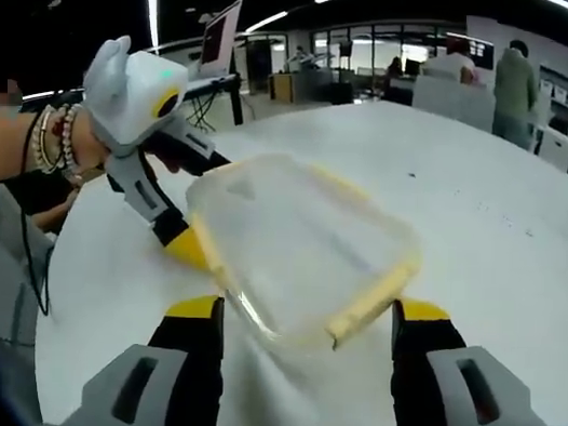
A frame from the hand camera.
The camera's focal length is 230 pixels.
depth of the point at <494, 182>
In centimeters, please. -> Roughly 28.1 centimeters from the viewpoint.
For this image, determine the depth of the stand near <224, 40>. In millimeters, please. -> About 540 millimeters from the camera.
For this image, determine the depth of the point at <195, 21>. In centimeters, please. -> The point at <195, 21> sits about 410.1 centimeters away.
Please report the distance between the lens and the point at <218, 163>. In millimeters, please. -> About 222 millimeters from the camera.
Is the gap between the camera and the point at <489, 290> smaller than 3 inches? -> no
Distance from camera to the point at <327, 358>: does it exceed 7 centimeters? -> yes
